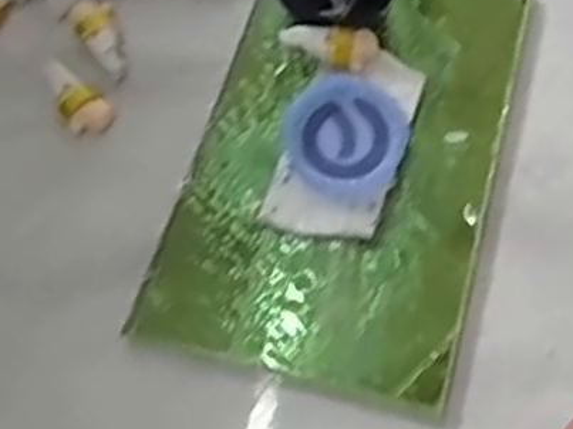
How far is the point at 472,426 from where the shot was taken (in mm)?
192

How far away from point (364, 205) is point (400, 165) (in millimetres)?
12

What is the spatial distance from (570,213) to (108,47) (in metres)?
0.114

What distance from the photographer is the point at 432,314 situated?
196 mm

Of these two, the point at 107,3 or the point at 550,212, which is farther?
the point at 107,3

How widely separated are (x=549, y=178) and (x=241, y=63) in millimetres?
77

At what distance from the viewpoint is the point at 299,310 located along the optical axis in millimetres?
199

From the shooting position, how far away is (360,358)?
0.639 ft

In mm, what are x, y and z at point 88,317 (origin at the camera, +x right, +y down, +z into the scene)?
(-42, 22, 213)

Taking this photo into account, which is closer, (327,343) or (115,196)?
(327,343)

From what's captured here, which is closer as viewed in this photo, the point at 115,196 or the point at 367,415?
the point at 367,415

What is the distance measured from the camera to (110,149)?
219 mm

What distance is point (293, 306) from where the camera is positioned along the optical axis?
7.86 inches

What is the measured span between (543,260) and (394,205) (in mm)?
36

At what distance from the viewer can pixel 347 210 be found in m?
0.199

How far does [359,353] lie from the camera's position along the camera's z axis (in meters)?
0.195

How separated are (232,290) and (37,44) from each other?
0.078 m

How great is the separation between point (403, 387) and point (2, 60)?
12.2cm

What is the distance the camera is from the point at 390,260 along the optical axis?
200 mm

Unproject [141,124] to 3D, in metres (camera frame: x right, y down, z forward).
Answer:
(-0.033, -0.021, 0.219)

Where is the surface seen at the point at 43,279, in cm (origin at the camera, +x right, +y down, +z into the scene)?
(-5.3, 1.4, 21.7)
